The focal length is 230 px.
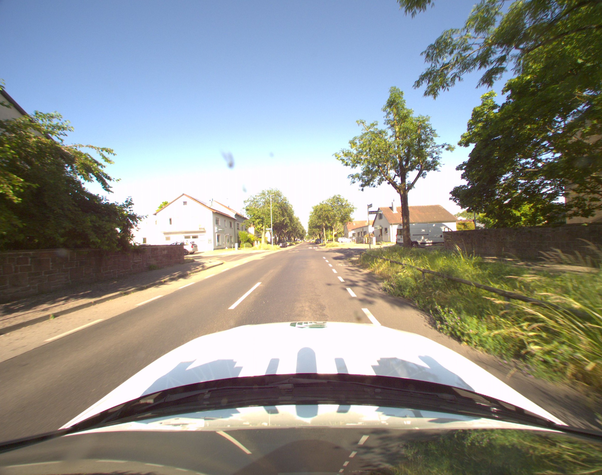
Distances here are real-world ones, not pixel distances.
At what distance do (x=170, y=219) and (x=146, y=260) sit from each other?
3016 centimetres

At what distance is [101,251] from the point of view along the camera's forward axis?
928cm

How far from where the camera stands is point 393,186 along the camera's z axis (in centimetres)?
1212

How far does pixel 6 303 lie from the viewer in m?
6.06

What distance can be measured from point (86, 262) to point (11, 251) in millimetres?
2265

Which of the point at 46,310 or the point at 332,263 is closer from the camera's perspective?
the point at 46,310

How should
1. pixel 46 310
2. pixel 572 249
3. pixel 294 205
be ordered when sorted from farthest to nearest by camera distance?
pixel 294 205 → pixel 572 249 → pixel 46 310

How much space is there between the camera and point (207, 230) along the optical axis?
34983mm

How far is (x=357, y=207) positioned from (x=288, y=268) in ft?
90.3

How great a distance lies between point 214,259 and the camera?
765 inches

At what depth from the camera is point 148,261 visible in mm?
12086

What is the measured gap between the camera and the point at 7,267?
639 cm

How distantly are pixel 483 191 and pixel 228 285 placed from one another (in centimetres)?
1175

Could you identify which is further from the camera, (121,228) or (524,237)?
(524,237)

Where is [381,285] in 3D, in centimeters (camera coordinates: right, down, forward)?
(237, 151, 700)

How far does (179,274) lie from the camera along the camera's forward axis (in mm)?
10673

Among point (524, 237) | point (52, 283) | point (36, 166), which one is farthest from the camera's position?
point (524, 237)

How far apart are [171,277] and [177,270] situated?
2521 millimetres

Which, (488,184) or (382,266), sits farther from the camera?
(488,184)

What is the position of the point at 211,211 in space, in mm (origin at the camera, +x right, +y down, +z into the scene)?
(-14606, -3838, 35089)

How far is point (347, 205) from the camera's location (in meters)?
35.8

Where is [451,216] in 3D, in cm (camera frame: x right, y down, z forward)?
(2242, -307, 3462)

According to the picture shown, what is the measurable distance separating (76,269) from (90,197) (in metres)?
2.73
